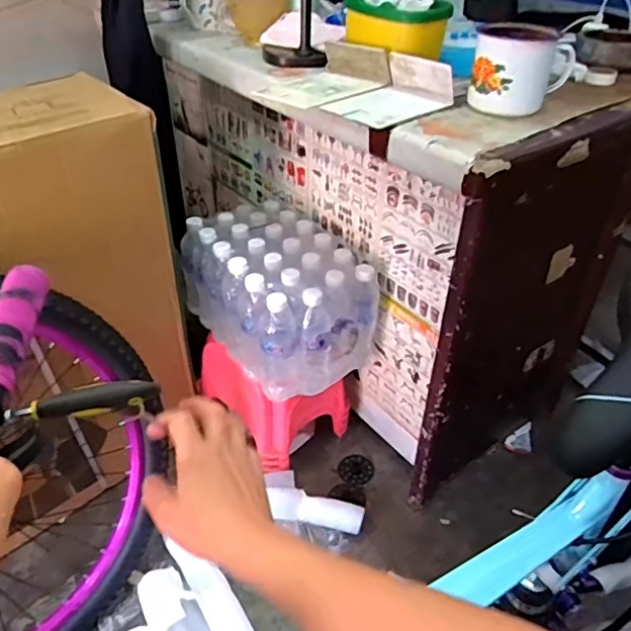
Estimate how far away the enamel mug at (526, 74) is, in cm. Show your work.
Opposite edges: (472, 69), (572, 69)
Actual span ≈ 13.2 cm
Apparent span = 572 - 472 = 100 px
Focal length ≈ 560 px
Depth = focal length · actual span / apparent span = 560 · 13.2 / 100 = 73.9 cm
